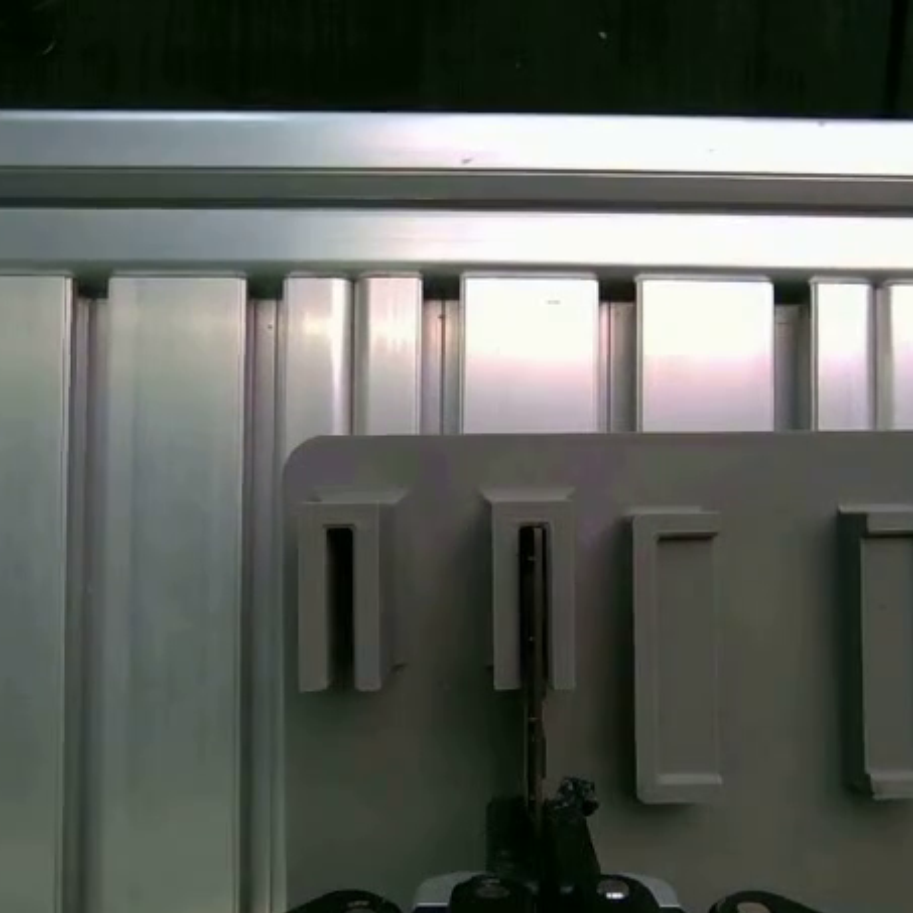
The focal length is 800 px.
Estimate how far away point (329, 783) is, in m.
0.171
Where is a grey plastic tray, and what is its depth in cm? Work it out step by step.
Position in the image: (813, 704)
Opposite edges: (706, 436), (706, 905)
Span in the image = 905 - 436 = 469 px
Physical span ~ 10.1 cm
Depth = focal length * physical span / span in the image = 800 * 10.1 / 469 = 17.2 cm
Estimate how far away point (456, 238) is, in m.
0.180
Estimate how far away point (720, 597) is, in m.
0.171
